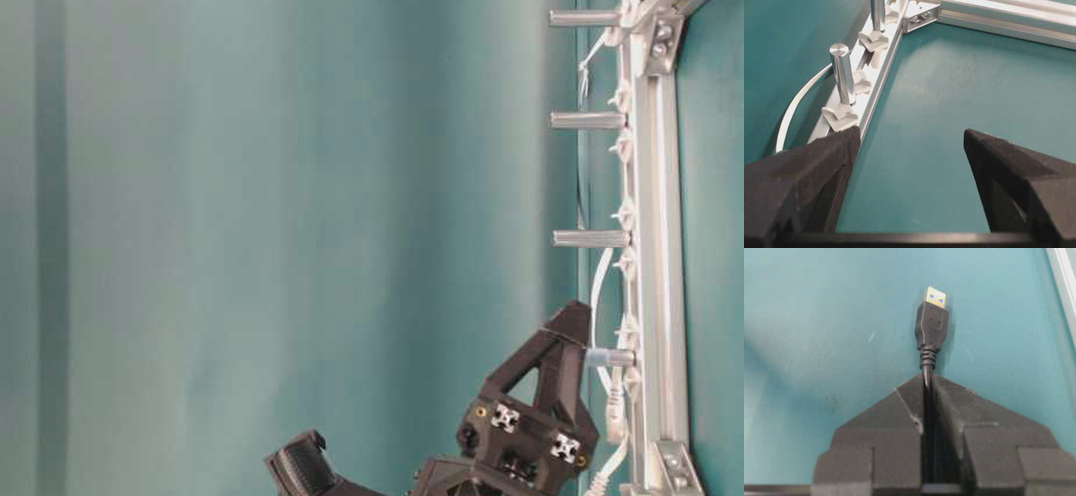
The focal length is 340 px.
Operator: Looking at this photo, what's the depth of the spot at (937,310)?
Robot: 16.3 centimetres.
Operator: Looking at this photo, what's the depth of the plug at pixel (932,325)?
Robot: 16.1 centimetres.
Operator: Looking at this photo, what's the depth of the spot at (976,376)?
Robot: 14.5 centimetres.
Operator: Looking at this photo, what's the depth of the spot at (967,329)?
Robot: 15.3 centimetres.
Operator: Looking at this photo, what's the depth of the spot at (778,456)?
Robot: 12.6 centimetres.
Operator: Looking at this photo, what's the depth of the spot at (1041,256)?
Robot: 17.3 centimetres.
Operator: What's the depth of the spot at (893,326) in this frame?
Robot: 15.0 centimetres.
